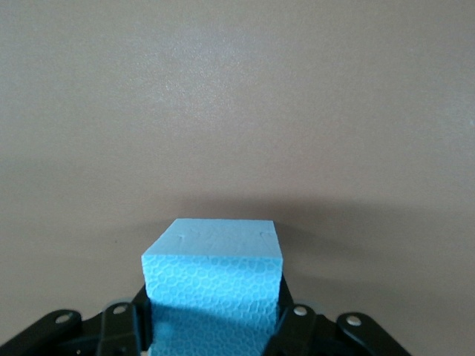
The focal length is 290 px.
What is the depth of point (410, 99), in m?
0.163
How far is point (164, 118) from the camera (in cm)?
17.1
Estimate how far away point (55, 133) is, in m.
0.175
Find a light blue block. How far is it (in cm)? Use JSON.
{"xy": [213, 271], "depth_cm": 12.1}
